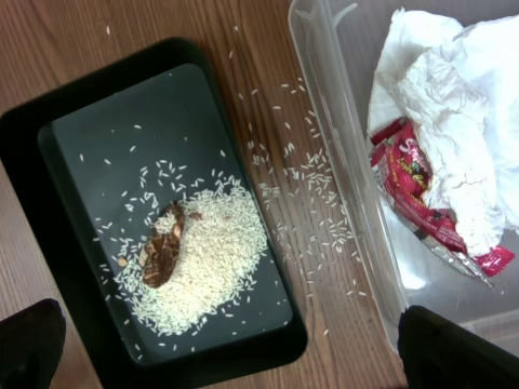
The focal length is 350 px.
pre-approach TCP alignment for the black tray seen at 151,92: Left 6.9 centimetres, then up 2.1 centimetres.
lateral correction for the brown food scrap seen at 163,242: Left 5.9 centimetres.
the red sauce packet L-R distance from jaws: Right 12.4 centimetres.
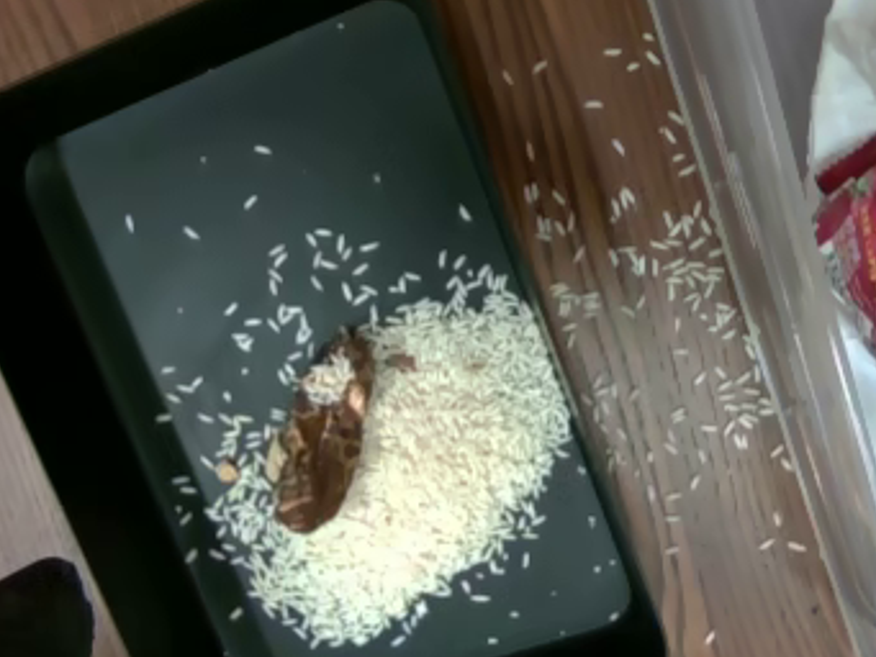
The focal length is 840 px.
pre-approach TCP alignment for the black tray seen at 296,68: Left 6.9 centimetres, then up 2.1 centimetres.
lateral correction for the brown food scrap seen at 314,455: Left 6.2 centimetres.
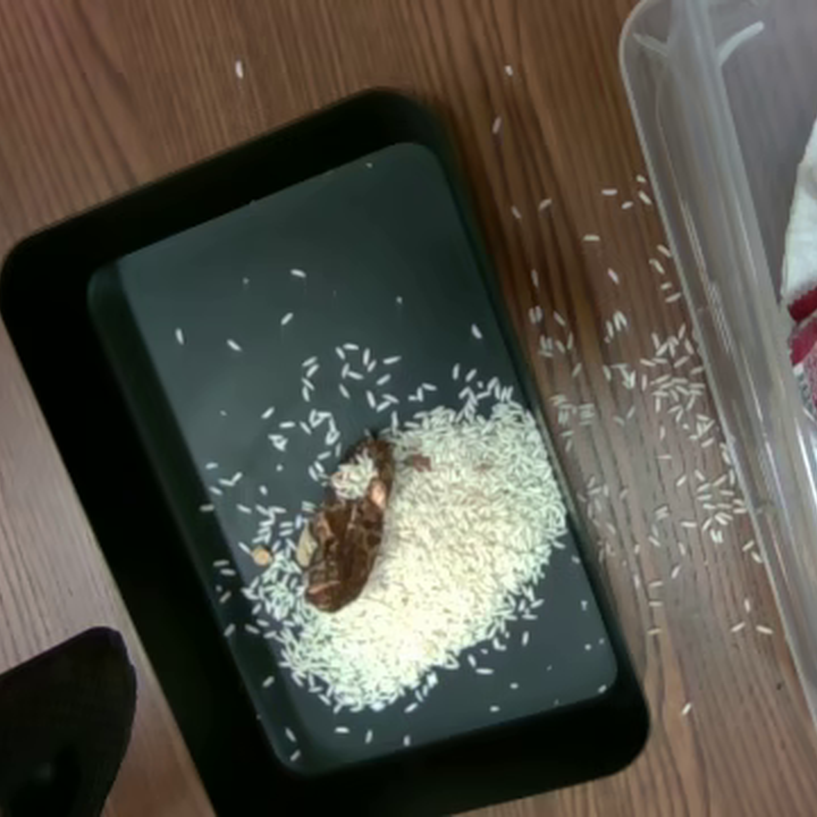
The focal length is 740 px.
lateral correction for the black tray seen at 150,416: Left 14.8 centimetres.
